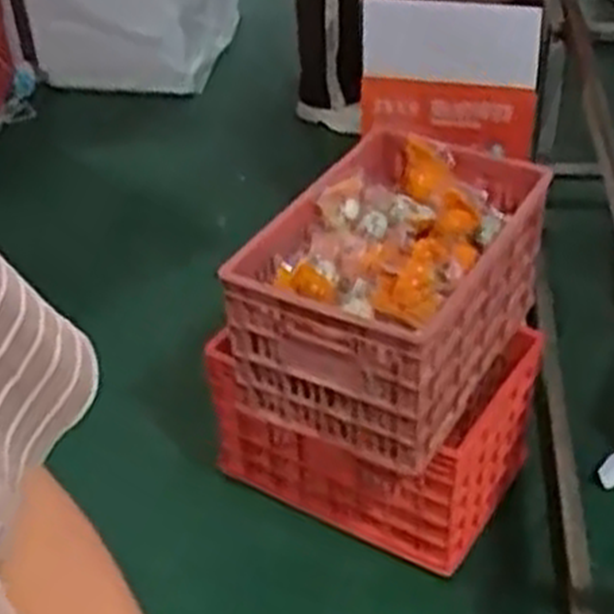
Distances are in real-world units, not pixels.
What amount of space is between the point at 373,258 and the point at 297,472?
422mm

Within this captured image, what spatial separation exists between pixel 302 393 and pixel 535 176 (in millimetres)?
488

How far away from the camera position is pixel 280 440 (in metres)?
1.69

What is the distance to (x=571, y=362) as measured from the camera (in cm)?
203.9

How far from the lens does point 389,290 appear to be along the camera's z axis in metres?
1.45

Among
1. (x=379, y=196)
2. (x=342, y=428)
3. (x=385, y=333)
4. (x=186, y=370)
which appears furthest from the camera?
(x=186, y=370)

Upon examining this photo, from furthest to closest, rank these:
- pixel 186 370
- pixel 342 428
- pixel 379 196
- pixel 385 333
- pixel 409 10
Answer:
1. pixel 186 370
2. pixel 409 10
3. pixel 379 196
4. pixel 342 428
5. pixel 385 333

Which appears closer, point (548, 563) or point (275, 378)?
point (275, 378)

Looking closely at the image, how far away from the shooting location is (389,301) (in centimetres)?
144.0

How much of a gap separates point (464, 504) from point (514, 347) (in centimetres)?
27.9

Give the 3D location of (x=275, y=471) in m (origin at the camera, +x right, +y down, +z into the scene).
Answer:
(-0.050, 0.273, 1.721)

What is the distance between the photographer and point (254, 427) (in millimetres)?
1705

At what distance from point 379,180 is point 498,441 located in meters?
0.50

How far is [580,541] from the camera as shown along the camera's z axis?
1.70m

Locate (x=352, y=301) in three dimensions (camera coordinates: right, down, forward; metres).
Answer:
(0.064, -0.007, 1.421)

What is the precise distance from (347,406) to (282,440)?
0.936ft

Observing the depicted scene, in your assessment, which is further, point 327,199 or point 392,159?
point 392,159

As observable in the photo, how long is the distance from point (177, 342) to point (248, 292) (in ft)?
3.30

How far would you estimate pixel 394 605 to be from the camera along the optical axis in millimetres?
1697

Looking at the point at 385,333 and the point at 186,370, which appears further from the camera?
the point at 186,370

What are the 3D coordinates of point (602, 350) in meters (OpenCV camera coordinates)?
(0.572, 0.084, 1.958)

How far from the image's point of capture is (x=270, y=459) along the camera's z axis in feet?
5.62

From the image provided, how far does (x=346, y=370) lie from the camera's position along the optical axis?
4.519 ft
